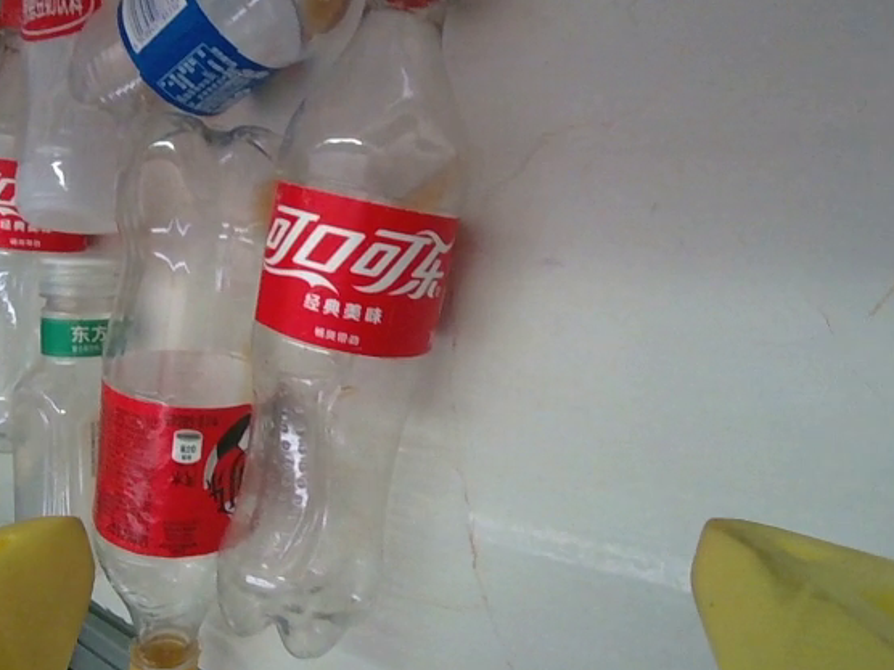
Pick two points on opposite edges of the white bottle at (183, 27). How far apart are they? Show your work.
Real span ≈ 9.8 cm
Edge pixels: (89, 27), (335, 27)
Span in the image = 335 - 89 = 246 px
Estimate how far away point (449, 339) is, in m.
0.231
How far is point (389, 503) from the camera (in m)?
0.253
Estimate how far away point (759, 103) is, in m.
0.168
